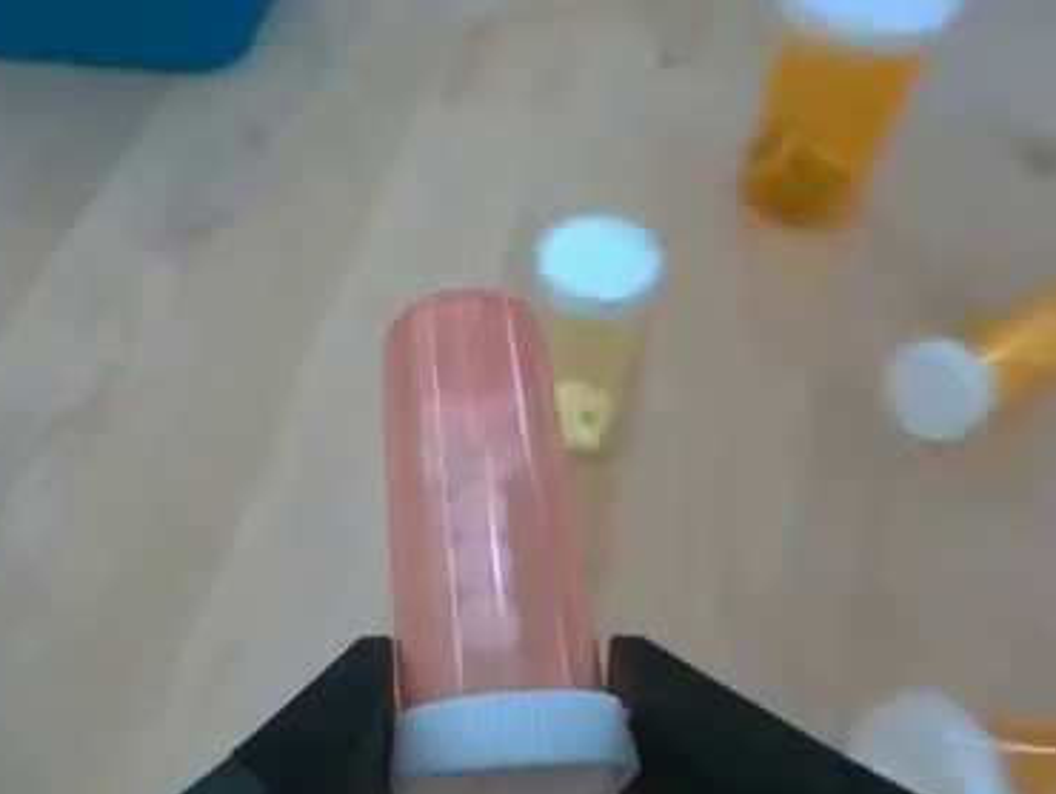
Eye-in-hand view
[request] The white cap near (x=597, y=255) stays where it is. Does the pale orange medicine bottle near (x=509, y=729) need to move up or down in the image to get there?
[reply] up
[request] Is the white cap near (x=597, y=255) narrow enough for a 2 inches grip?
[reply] Yes
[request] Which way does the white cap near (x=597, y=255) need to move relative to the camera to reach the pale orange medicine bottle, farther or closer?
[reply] closer
